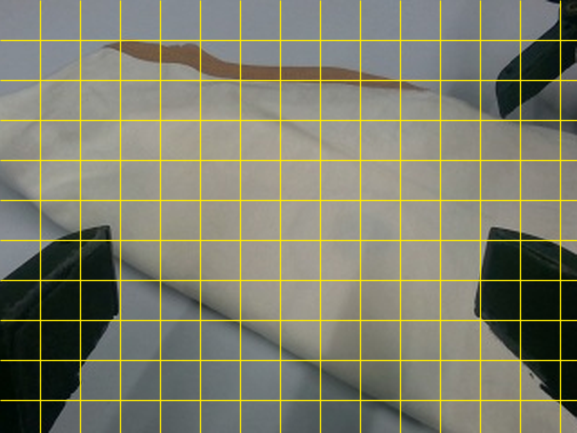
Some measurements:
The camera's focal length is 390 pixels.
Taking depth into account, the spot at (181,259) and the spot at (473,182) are 0.12 m apart.
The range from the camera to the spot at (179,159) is 0.15 m.
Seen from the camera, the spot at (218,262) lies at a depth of 0.13 m.
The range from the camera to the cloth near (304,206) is 0.15 m.
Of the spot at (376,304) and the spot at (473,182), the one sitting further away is the spot at (473,182).
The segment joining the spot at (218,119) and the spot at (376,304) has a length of 0.10 m.
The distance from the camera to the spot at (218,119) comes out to 0.17 m.
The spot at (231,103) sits 0.18 m from the camera.
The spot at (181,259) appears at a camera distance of 0.13 m.
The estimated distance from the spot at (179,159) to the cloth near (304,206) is 0.05 m.
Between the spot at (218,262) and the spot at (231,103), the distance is 0.08 m.
